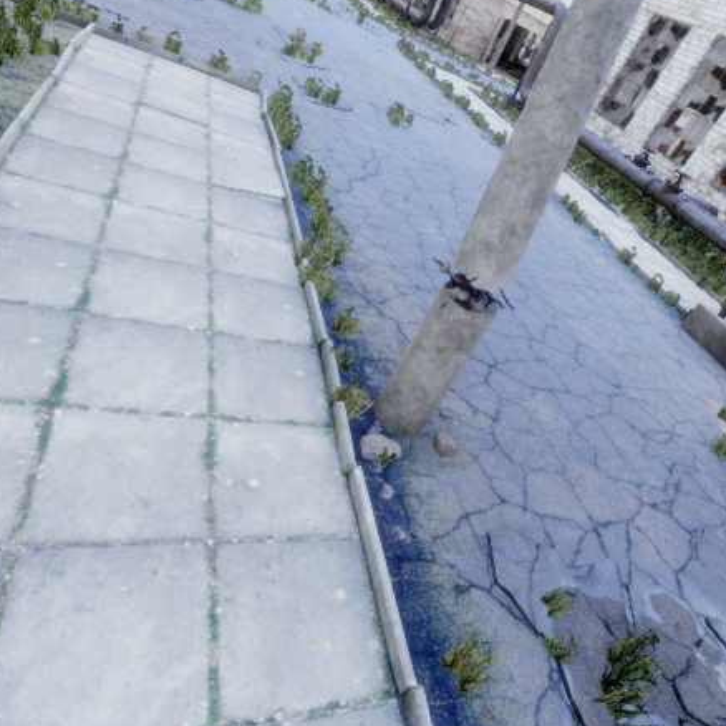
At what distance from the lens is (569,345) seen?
7.60 m

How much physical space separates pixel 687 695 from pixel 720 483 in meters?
3.40

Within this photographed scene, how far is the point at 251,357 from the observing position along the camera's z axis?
483cm

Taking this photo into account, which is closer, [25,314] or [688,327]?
[25,314]

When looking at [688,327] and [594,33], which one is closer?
[594,33]

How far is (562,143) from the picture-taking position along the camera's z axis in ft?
11.2

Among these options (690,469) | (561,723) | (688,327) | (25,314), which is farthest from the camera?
(688,327)

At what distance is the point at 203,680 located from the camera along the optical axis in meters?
2.93

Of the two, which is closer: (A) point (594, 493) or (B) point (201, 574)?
(B) point (201, 574)

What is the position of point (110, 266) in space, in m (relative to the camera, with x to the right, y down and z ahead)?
(-2.28, -0.91, 5.02)

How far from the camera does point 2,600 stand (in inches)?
113

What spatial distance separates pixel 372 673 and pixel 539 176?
3309mm

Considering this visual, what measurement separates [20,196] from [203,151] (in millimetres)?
2931

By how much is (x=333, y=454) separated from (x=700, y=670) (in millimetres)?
3283

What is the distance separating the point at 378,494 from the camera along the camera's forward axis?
166 inches

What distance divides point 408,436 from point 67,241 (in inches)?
141

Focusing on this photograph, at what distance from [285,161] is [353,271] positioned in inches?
120

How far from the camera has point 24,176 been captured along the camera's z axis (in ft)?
18.2

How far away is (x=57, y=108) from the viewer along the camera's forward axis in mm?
6893

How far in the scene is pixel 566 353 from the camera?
24.1 feet

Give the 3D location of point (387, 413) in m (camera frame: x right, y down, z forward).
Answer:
(0.23, 0.43, 4.72)

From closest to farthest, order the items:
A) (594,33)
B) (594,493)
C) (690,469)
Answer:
(594,33), (594,493), (690,469)

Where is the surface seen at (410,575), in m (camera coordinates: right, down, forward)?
(0.35, 1.46, 3.80)
